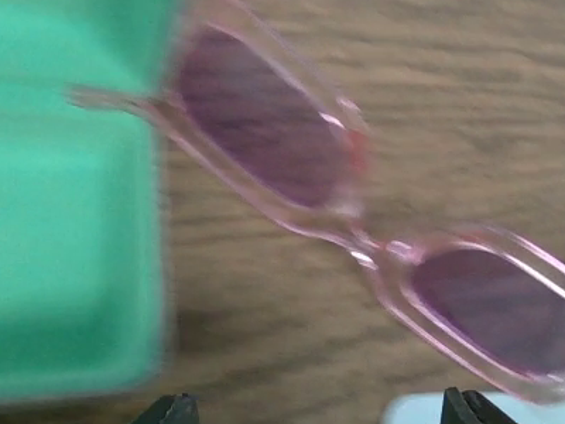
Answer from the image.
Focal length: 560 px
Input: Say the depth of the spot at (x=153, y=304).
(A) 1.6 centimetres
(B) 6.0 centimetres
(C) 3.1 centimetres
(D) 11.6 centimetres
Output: D
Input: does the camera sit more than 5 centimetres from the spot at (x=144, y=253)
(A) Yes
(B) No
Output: A
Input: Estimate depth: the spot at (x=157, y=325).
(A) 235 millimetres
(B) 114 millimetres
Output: B
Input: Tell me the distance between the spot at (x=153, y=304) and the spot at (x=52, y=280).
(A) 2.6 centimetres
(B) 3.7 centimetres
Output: A
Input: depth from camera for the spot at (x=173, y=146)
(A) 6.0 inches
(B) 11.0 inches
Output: A
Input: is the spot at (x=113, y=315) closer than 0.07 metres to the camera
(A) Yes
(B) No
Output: B
